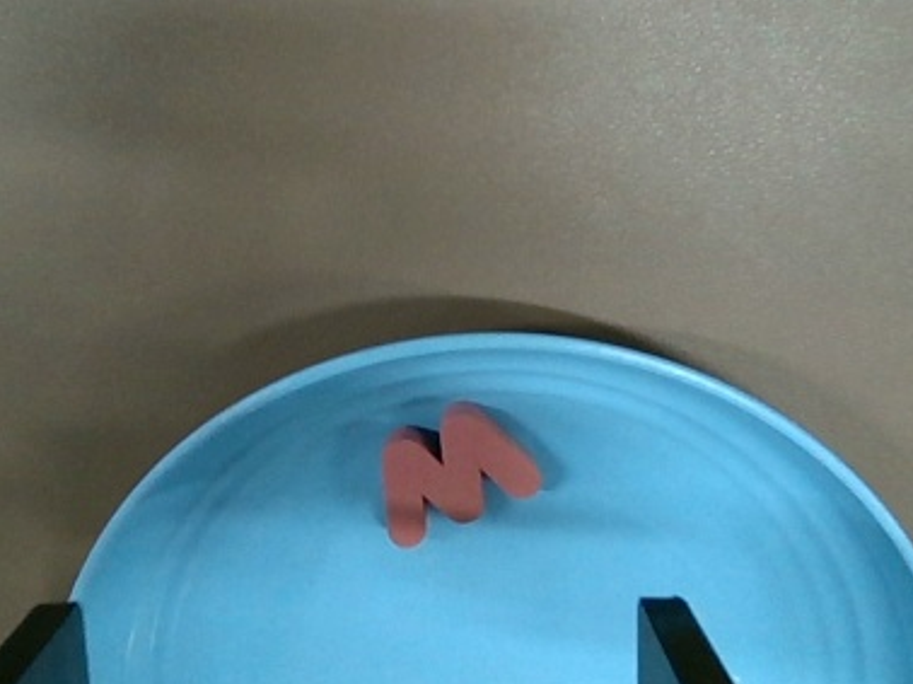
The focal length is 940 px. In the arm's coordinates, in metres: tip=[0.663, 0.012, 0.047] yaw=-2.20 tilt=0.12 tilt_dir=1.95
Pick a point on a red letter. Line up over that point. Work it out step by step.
Red letter: at (455, 477)
Going straight down, the gripper lands at: (386, 500)
Offset right in the picture: about 0.015 m
Offset up in the picture: about 0.006 m
Picture right, in the arm's axes = (cos(yaw), sin(yaw)) = (cos(-2.20), sin(-2.20)) = (-0.589, -0.808)
Picture up, in the arm's axes = (-sin(yaw), cos(yaw)) = (0.808, -0.589)
Move = offset right * picture right + offset up * picture up = 0.015 * (-0.589, -0.808) + 0.006 * (0.808, -0.589) = (-0.004, -0.016) m
Goal = tip + move = (0.663, 0.012) + (-0.004, -0.016) = (0.659, -0.004) m
Length of the move = sqrt((-0.004)^2 + (-0.016)^2) = 0.016 m
Lined up before moving (within 0.02 m)? 0.016 < 0.02, so yes
